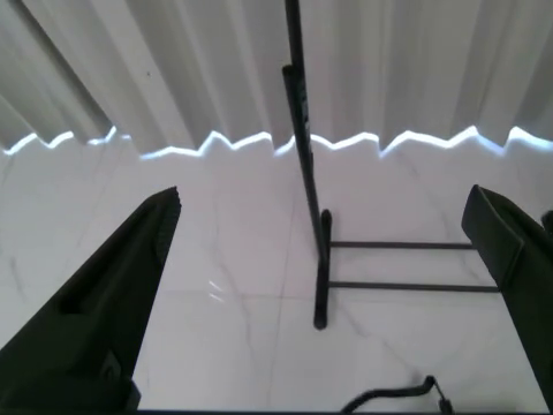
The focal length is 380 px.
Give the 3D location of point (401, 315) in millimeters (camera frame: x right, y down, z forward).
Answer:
(361, 310, 1058)

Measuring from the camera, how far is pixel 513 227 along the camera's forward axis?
166 mm

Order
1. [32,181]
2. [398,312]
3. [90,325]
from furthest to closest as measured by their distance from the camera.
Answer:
1. [32,181]
2. [398,312]
3. [90,325]

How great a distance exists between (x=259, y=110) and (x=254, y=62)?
0.211 m

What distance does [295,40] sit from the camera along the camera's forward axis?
0.519 meters

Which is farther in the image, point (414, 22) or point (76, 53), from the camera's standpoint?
point (76, 53)

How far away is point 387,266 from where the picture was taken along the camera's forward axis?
3.771 feet

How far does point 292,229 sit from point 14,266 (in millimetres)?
991

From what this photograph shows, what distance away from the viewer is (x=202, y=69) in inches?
51.91

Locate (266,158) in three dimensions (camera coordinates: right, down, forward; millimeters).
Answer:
(-35, -189, 1452)

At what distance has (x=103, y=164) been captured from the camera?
155.3 centimetres

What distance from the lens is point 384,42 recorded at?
114.9 cm

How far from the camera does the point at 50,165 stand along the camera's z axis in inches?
62.42

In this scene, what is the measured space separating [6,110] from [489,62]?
1.830 meters

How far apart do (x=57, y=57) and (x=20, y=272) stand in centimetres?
77.6

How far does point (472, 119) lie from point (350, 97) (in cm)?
46.7

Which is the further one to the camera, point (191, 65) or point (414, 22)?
point (191, 65)

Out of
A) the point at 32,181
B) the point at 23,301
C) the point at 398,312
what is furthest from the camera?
the point at 32,181

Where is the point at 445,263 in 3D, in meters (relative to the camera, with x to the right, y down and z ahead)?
(0.521, 0.172, 1.126)

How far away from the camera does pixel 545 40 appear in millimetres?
1059

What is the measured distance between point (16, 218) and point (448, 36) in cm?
165.6

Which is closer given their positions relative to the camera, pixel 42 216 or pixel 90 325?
pixel 90 325

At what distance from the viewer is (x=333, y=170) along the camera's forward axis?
138.2 cm
